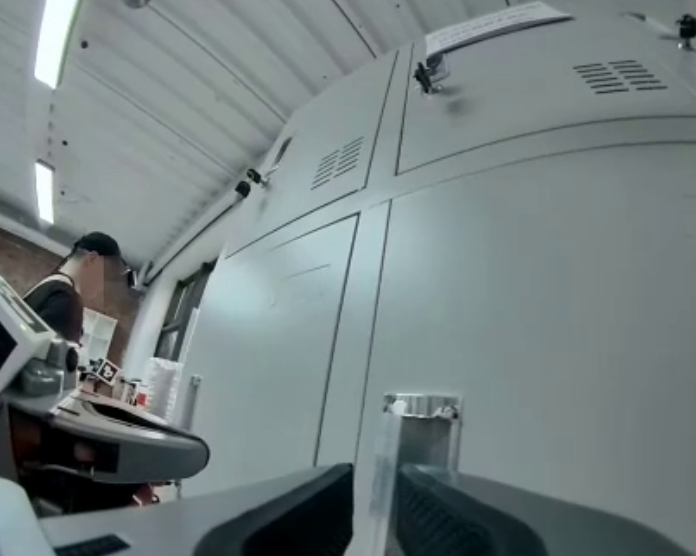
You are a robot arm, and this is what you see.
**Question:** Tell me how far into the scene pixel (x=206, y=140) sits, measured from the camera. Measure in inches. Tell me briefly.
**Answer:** Looking through the camera, pixel (x=206, y=140) is about 72.0 inches away.

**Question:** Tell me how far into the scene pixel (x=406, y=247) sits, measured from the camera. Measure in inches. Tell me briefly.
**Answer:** Looking through the camera, pixel (x=406, y=247) is about 6.6 inches away.

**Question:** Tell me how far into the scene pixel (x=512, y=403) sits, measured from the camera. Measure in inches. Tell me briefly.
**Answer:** Looking through the camera, pixel (x=512, y=403) is about 3.5 inches away.

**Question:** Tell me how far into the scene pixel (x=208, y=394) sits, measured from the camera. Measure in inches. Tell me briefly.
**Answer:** Looking through the camera, pixel (x=208, y=394) is about 9.8 inches away.

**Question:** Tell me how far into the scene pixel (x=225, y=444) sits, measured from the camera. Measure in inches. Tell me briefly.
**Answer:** Looking through the camera, pixel (x=225, y=444) is about 7.6 inches away.

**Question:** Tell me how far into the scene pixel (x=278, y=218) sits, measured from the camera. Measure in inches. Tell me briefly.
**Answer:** Looking through the camera, pixel (x=278, y=218) is about 12.7 inches away.

